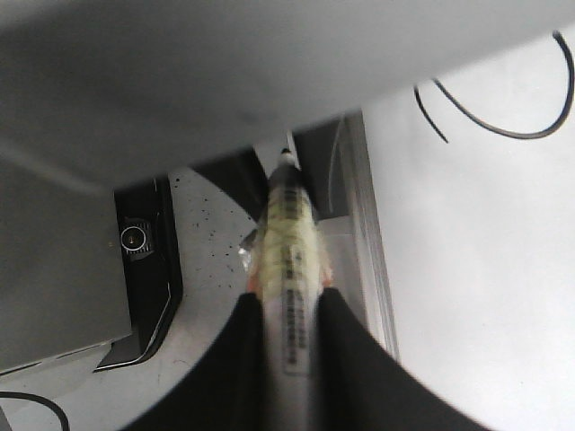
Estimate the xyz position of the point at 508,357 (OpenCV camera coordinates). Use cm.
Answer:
(11.2, 7.8, 22.8)

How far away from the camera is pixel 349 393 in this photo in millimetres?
72

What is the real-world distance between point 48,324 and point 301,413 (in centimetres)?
64.7

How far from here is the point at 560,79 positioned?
20.3 centimetres

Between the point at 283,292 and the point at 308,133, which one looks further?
the point at 308,133

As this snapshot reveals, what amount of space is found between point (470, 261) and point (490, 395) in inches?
2.81

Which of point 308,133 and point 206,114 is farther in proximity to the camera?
point 308,133

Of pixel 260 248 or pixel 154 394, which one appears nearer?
pixel 260 248

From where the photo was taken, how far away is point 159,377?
107.3 centimetres

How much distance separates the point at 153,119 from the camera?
2.40 inches

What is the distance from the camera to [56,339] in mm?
627

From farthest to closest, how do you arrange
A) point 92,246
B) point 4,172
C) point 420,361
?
1. point 92,246
2. point 4,172
3. point 420,361

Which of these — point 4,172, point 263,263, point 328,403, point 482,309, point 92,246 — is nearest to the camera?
point 328,403

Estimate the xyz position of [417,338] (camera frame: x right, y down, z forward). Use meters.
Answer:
(0.077, 0.081, 0.270)

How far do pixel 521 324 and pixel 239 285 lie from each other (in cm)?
94.2

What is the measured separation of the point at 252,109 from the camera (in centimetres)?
6.2

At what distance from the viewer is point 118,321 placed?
80.8 cm

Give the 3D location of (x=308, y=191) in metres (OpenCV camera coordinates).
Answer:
(0.006, -0.005, 0.147)

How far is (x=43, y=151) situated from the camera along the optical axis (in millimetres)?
63

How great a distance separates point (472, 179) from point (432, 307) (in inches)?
3.11

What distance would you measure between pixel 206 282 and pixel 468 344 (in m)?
0.926

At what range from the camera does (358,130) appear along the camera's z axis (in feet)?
0.951

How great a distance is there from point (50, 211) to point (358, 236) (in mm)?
557
